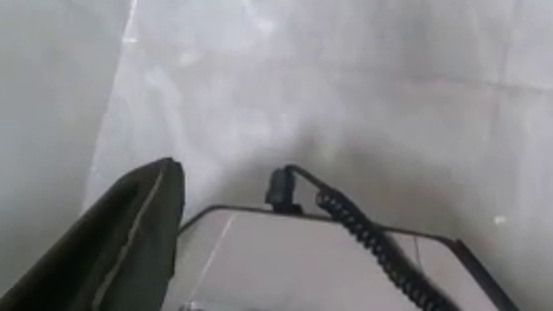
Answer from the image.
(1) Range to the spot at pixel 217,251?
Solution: 66 centimetres
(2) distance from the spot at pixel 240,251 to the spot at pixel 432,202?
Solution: 30 centimetres
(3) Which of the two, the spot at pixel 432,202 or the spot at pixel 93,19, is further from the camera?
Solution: the spot at pixel 93,19
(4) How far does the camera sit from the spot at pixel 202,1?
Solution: 105 centimetres
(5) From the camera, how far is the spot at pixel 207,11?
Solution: 104 centimetres
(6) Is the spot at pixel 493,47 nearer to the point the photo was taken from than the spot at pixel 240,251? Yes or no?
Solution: no
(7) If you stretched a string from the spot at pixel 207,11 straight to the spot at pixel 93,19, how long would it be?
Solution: 16 centimetres
